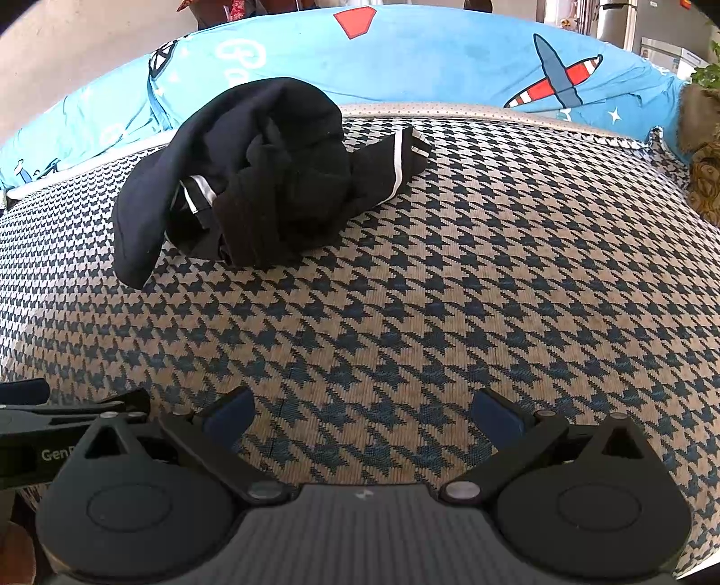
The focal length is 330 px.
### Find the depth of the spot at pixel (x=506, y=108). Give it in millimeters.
378 millimeters from the camera.

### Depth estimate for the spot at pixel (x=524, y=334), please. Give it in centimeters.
Looks like 17.7 centimeters.

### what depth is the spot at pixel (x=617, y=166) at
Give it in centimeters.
Around 30.0 centimeters.

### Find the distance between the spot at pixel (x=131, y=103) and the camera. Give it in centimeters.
38.9 centimeters from the camera.

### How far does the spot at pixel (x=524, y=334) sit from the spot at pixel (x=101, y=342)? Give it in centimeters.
The distance is about 28.9 centimeters.

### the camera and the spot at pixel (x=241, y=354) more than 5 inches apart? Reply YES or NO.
YES

